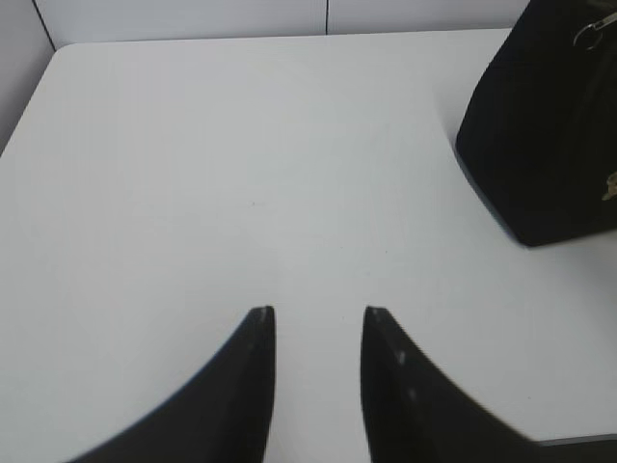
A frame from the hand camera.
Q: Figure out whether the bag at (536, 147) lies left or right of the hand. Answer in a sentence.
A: For the bag, it's right.
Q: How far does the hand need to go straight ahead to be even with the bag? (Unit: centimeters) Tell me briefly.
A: 27.3 cm more.
